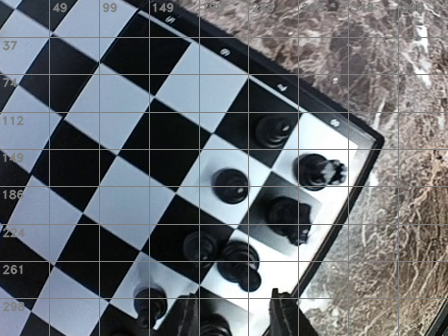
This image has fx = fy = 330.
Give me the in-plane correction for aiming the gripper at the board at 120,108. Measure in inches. 2.0 inches left, 1.5 inches up
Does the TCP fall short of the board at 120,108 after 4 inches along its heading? no
